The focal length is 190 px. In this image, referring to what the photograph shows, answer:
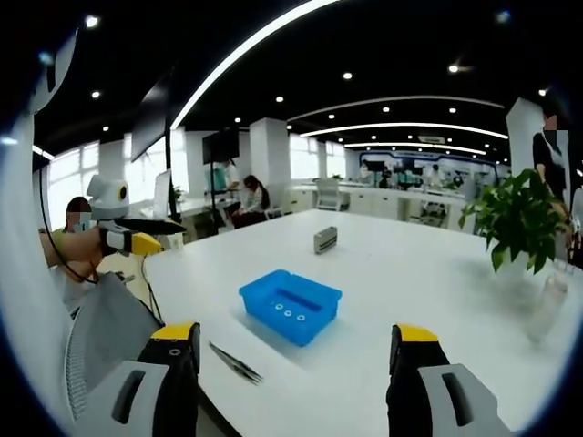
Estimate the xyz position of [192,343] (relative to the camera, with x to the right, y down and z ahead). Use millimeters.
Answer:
(-73, 80, 109)

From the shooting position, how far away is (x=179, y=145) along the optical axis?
3534 mm

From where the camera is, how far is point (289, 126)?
4.78 m

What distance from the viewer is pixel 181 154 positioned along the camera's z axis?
3621mm

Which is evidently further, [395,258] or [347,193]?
[347,193]

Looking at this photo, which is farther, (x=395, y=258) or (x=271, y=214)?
(x=271, y=214)

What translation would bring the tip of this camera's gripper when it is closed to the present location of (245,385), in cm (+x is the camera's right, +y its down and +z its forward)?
(-7.1, 15.0, 7.5)

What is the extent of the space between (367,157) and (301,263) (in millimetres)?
5967

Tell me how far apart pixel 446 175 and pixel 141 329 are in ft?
20.08

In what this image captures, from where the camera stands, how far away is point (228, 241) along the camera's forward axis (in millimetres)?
799

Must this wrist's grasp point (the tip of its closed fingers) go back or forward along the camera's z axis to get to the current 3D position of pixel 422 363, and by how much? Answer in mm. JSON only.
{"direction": "back", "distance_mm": 55}

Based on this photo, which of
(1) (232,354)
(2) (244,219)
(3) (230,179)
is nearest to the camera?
(1) (232,354)

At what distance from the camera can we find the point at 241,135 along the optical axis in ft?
14.79

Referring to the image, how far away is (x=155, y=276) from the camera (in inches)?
19.50

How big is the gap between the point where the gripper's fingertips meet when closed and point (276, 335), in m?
0.21

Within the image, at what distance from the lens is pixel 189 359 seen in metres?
0.09

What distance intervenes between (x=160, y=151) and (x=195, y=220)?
85.69 inches

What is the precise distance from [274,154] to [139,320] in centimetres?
438.9

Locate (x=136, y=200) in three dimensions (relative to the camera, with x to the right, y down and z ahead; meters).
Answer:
(-3.330, -0.698, 3.021)

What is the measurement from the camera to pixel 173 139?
3385 mm

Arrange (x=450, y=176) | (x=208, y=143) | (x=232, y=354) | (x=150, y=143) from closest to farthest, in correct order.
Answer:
(x=232, y=354), (x=150, y=143), (x=208, y=143), (x=450, y=176)

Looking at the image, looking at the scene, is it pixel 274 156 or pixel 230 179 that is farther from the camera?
pixel 274 156

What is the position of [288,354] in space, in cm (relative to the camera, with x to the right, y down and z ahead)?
(-0.9, 19.1, 26.1)

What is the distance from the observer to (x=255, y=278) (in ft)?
1.64

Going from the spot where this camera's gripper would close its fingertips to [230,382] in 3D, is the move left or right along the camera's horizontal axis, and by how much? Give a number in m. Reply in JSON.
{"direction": "left", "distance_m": 0.095}

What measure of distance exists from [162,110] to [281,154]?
13.174 ft

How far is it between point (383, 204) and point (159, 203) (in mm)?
2593
